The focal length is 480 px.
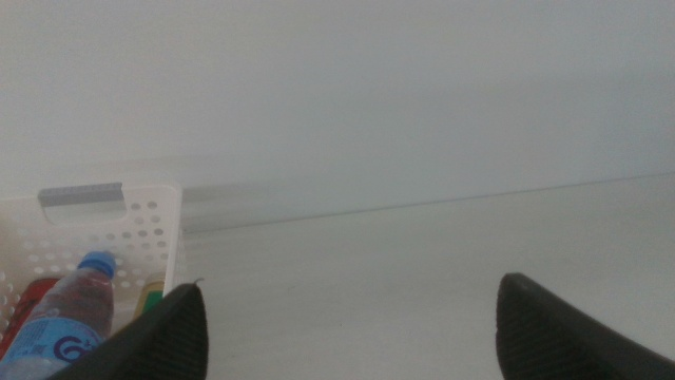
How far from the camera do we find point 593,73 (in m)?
0.59

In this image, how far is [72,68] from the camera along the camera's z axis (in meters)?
0.47

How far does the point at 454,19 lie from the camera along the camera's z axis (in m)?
0.51

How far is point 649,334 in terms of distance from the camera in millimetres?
506

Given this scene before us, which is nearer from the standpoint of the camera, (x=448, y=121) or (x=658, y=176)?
(x=448, y=121)

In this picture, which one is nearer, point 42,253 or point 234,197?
point 42,253

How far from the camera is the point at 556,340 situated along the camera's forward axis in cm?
9.1

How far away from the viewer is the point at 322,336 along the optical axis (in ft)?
1.66

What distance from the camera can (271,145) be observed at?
559mm

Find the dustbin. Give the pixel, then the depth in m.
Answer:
[148, 228], 0.483 m

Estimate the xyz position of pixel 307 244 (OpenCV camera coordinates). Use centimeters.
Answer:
(-3.9, 6.9, 61.7)

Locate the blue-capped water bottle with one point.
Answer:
(64, 316)

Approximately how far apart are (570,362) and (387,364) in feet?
1.36

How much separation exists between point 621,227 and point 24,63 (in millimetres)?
727

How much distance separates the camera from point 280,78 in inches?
20.18

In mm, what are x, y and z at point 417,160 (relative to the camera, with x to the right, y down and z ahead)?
(102, -38, 615)

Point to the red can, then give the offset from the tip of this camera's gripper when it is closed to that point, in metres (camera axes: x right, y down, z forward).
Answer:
(25, 301), offset (-0.313, 0.079, 0.356)

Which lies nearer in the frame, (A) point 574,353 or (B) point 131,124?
(A) point 574,353

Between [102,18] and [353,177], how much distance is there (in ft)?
1.06

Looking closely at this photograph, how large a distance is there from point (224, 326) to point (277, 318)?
5.7 cm
